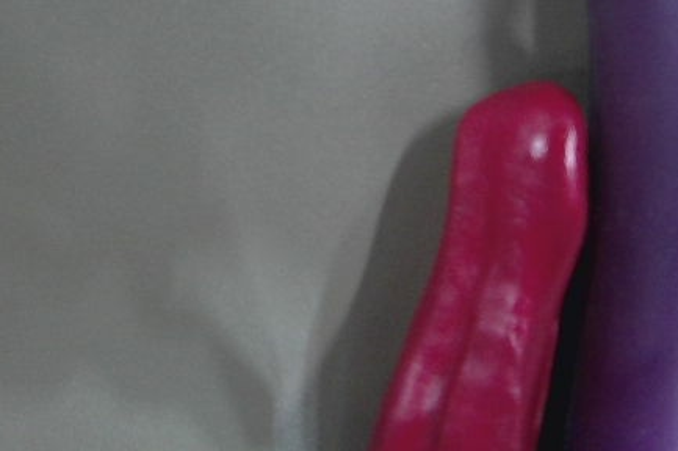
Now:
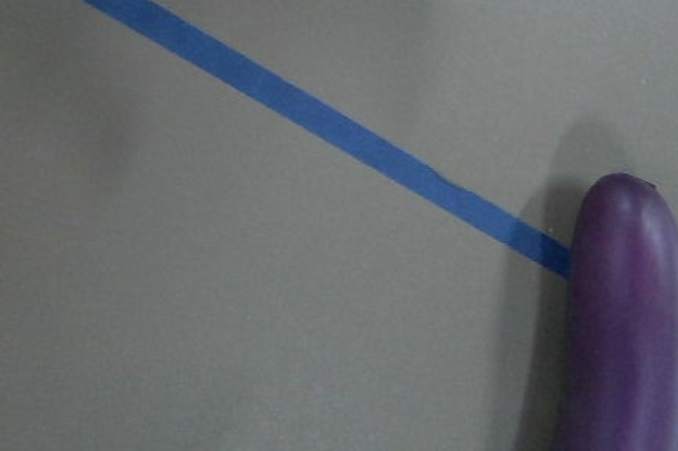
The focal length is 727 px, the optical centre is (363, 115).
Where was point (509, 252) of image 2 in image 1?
out of view
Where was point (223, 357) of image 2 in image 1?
[8, 25]
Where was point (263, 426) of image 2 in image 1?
[108, 135]
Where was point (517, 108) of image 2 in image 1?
out of view
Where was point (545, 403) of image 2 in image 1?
[566, 49]
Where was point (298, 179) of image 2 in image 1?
out of view
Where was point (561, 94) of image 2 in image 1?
out of view
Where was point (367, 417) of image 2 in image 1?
[278, 102]
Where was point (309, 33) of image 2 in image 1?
out of view
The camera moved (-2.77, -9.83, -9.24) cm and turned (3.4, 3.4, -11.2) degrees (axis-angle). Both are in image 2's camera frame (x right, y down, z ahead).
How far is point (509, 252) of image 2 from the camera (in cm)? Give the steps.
In image 1: out of view, so can't triangulate
Estimated depth: about 24.6 cm
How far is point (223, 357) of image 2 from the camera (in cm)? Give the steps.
In image 1: (8, 25)
Lens distortion: small
Without the rotation = (8, 25) rotated by (-3.4, -3.4, 11.2) degrees = (-23, -7)
Disparity in y = -7 - 357 = -364 px
Pixels from centre = -7 - 115 = -122 px
Depth = (focal length * move down - pixels from centre * move ahead) / disparity = (727 * (-9.83) - (-122) * (-9.24)) / (-364) = (-7146.41 - 1127.28) / (-364) = -8273.69 / (-364) = 22.7 cm
